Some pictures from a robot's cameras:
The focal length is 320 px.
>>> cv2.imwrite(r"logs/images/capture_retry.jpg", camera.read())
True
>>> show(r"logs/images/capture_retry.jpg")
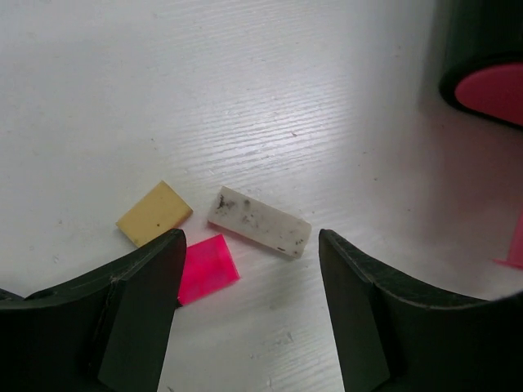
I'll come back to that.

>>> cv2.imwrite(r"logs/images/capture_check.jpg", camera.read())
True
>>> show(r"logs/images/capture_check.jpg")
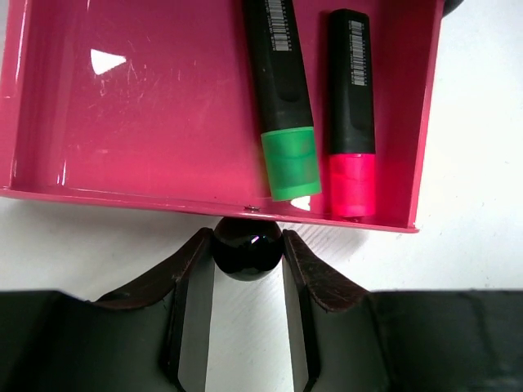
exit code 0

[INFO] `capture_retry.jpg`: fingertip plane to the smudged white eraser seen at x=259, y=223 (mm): 16
